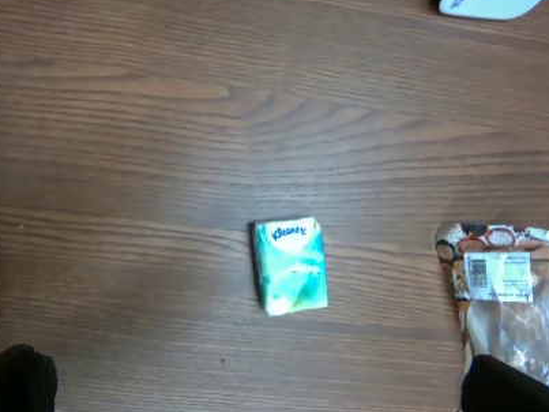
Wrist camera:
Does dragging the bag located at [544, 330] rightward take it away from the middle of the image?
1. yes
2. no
1
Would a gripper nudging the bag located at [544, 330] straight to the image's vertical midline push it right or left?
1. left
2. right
1
